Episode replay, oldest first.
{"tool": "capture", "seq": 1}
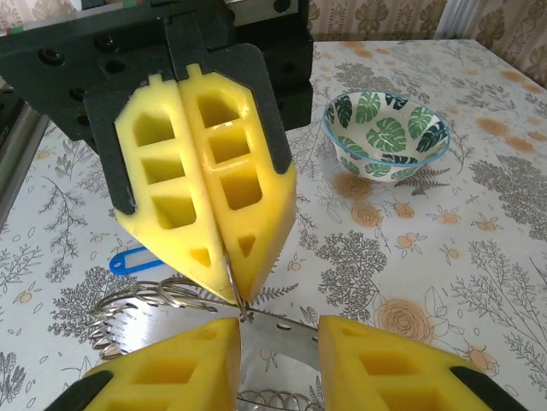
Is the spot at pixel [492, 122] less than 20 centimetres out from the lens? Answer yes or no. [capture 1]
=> no
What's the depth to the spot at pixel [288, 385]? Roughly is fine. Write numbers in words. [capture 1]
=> twenty-one centimetres
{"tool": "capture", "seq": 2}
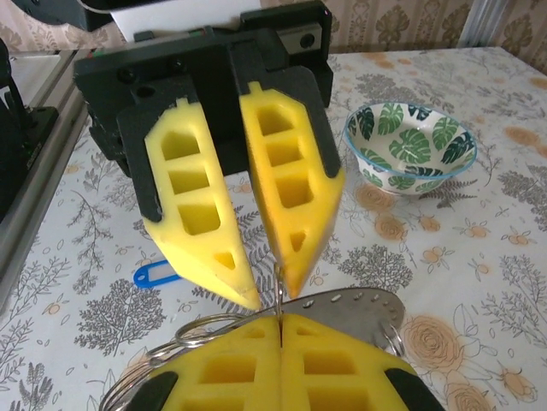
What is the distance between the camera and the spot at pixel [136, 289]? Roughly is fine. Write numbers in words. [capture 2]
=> twenty-six centimetres
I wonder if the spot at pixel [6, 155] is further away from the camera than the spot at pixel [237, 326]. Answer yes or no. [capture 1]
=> yes
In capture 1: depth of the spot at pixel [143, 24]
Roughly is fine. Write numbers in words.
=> ten centimetres
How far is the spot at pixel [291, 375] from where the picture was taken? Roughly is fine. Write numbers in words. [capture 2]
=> six centimetres
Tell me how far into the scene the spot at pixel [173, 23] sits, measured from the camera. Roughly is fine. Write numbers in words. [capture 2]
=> thirteen centimetres
